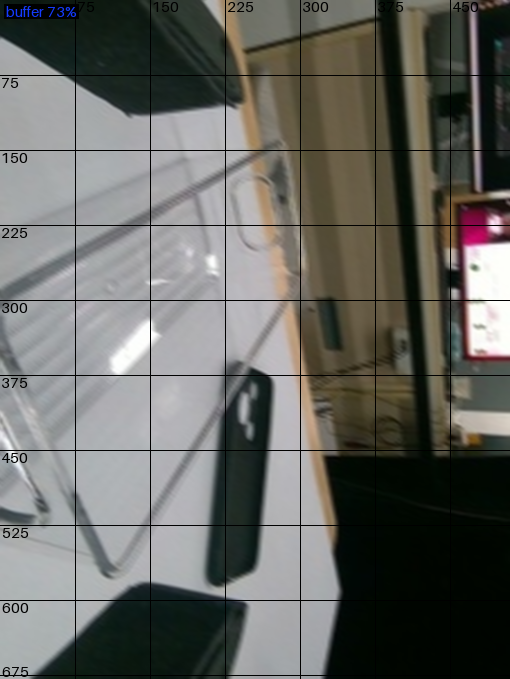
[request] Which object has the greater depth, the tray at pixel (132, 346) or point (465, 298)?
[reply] Point (465, 298)
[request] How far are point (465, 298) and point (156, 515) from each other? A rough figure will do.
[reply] About 1.9 meters
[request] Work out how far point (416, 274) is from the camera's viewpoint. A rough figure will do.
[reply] About 1.2 meters
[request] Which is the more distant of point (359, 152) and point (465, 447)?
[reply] Point (465, 447)
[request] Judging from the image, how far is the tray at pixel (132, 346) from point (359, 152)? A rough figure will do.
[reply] About 1.3 meters
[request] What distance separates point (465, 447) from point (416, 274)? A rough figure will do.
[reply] About 1.3 meters
